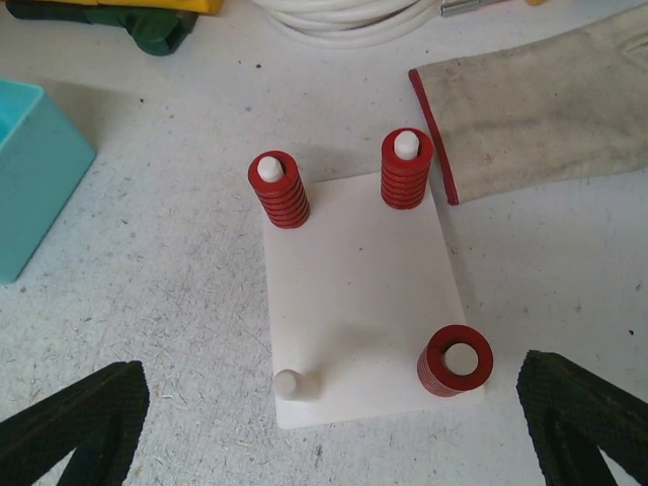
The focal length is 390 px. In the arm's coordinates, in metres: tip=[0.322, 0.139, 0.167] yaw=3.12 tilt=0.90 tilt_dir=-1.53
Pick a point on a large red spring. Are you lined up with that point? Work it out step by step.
Large red spring: at (279, 191)
Going straight down, the gripper lands at: (349, 402)
Offset right in the picture ≈ -0.034 m
Offset up in the picture ≈ 0.112 m
Picture right, in the arm's axes = (cos(yaw), sin(yaw)) = (cos(3.12), sin(3.12)) = (-1.000, 0.022)
Picture up, in the arm's axes = (-sin(yaw), cos(yaw)) = (-0.022, -1.000)
Move = offset right × picture right + offset up × picture up = -0.034 × (-1.000, 0.022) + 0.112 × (-0.022, -1.000) = (0.032, -0.113) m
Goal = tip + move = (0.322, 0.139) + (0.032, -0.113) = (0.354, 0.026) m
Distance to move = √(0.032² + (-0.113)²) = 0.117 m
Lined up (within 0.02 m)? 0.117 ≥ 0.02, so no
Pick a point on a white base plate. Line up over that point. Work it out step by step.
White base plate: at (362, 288)
Going straight down, the gripper lands at: (349, 402)
Offset right in the picture ≈ 0.011 m
Offset up in the picture ≈ 0.068 m
Picture right, in the arm's axes = (cos(yaw), sin(yaw)) = (cos(3.12), sin(3.12)) = (-1.000, 0.022)
Picture up, in the arm's axes = (-sin(yaw), cos(yaw)) = (-0.022, -1.000)
Move = offset right × picture right + offset up × picture up = 0.011 × (-1.000, 0.022) + 0.068 × (-0.022, -1.000) = (-0.012, -0.068) m
Goal = tip + move = (0.322, 0.139) + (-0.012, -0.068) = (0.310, 0.071) m
Distance to move = √((-0.012)² + (-0.068)²) = 0.069 m
Lined up already (within 0.02 m)? 0.069 ≥ 0.02, so no
